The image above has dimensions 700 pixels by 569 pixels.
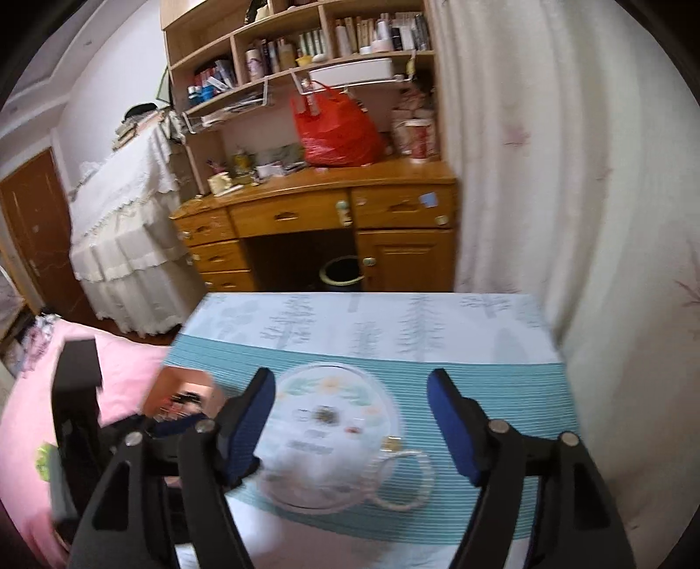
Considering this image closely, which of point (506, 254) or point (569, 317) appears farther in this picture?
point (506, 254)

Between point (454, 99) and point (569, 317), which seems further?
point (454, 99)

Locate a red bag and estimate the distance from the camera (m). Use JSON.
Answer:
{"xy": [337, 127], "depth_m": 0.788}

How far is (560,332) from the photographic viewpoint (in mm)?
336

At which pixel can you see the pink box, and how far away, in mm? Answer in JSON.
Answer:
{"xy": [184, 394], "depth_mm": 335}

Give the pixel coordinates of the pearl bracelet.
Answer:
(400, 482)

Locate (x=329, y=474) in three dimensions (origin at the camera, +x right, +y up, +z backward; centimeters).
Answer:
(-2.4, -18.9, -24.9)

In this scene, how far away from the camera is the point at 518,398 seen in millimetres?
273

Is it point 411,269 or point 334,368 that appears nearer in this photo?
point 334,368

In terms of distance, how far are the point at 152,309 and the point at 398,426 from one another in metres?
1.630

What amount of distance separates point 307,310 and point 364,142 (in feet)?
2.443

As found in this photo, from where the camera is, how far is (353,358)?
0.368 metres

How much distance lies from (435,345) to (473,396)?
0.094m

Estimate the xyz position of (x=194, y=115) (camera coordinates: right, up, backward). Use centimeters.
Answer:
(-76.1, 90.0, -89.5)

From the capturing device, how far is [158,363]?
1.879ft

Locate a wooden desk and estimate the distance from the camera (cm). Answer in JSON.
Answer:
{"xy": [306, 206], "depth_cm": 88.4}

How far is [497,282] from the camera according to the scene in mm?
548

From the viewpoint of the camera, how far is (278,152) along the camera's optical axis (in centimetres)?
125.1

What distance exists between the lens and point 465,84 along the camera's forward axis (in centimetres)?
46.3

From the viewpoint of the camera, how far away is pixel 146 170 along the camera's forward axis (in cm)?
91.5

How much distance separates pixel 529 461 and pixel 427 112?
1.245 meters
